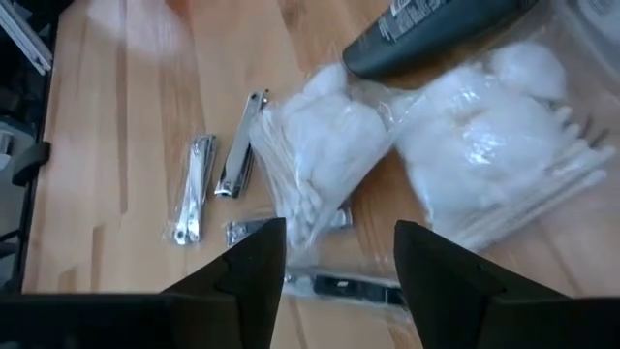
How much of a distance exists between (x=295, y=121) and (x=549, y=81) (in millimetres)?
113

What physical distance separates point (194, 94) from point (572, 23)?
0.251 meters

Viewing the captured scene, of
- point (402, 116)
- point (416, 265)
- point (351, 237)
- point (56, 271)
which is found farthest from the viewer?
point (56, 271)

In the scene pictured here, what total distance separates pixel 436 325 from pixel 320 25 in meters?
0.208

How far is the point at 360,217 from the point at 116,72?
0.317 m

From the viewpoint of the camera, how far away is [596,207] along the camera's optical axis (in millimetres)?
126

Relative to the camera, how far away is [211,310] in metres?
0.047

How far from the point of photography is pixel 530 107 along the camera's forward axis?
12.9 centimetres

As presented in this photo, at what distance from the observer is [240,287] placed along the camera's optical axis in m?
0.061

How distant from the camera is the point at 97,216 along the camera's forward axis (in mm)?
273

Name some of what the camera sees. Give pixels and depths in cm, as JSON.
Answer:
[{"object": "clippers", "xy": [237, 157], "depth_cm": 21.1}, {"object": "white packets", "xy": [334, 160], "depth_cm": 14.3}]

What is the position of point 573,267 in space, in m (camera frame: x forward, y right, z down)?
(0.124, 0.105, 0.036)

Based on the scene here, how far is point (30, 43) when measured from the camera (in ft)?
1.333

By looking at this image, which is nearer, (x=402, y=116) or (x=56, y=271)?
(x=402, y=116)

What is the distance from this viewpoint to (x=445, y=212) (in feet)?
0.434

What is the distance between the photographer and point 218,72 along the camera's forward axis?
259mm

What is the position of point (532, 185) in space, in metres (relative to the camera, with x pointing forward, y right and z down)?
(0.121, 0.086, 0.004)

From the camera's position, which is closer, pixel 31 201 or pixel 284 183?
pixel 284 183
